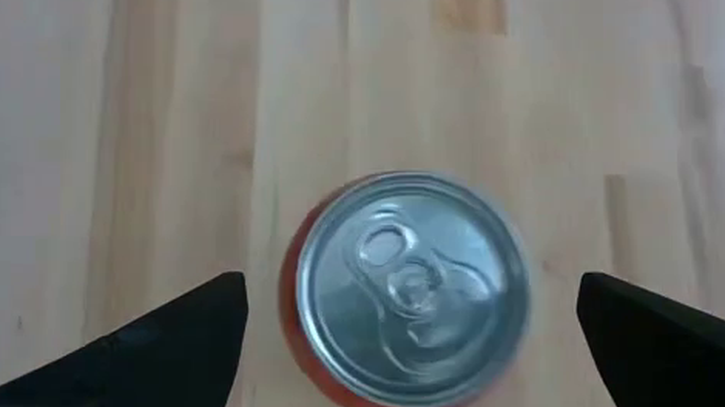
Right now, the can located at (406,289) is 6mm from the gripper tips.
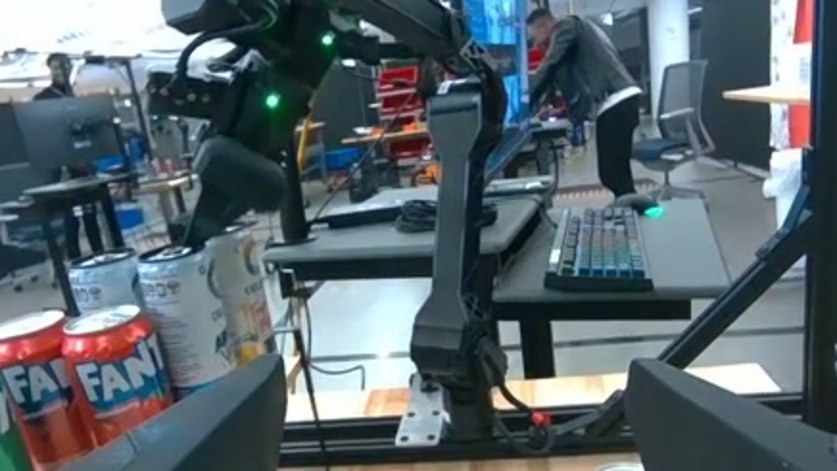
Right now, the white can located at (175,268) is 419mm from the gripper tips.
